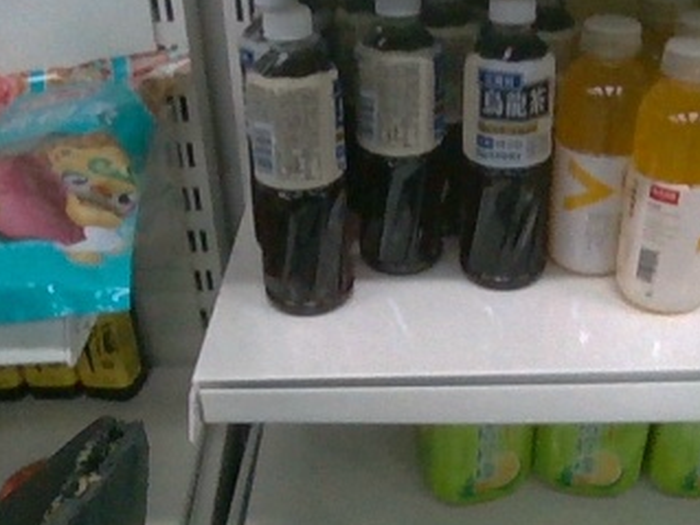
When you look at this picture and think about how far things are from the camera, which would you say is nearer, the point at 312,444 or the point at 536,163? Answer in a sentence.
Between the point at 312,444 and the point at 536,163, the one more in the foreground is the point at 536,163.

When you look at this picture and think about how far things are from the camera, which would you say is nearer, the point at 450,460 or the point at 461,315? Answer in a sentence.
Between the point at 450,460 and the point at 461,315, the one more in the foreground is the point at 461,315.

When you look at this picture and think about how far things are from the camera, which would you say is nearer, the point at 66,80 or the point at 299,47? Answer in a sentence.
Between the point at 66,80 and the point at 299,47, the one more in the foreground is the point at 299,47.

